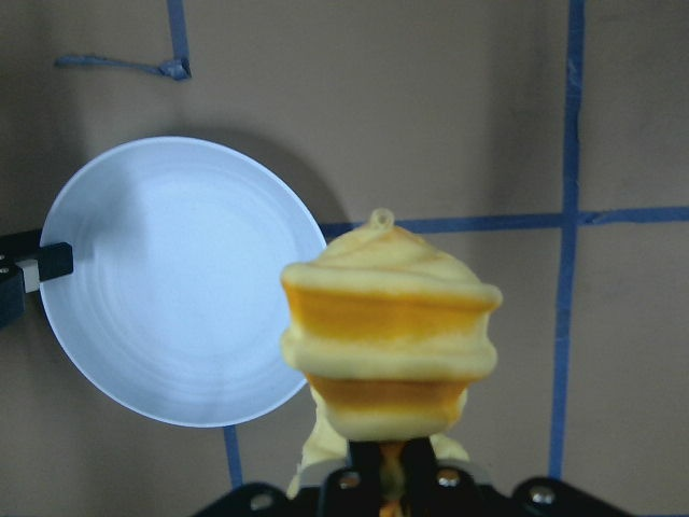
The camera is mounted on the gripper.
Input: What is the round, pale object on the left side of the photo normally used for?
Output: Serving or holding food
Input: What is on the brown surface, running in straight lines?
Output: Blue tape
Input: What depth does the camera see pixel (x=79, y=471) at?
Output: 40.5 cm.
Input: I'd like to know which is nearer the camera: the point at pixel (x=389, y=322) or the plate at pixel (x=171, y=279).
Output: The point at pixel (x=389, y=322).
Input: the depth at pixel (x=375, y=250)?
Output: 13.6 cm.
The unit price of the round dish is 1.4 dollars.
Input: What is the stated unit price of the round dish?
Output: 1.4 dollars
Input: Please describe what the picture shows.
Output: A soft yellow and orange item is held at a black gripper beside a pale round plate, above a brown surface marked with blue tape, while another black device touches the plate at the left edge.
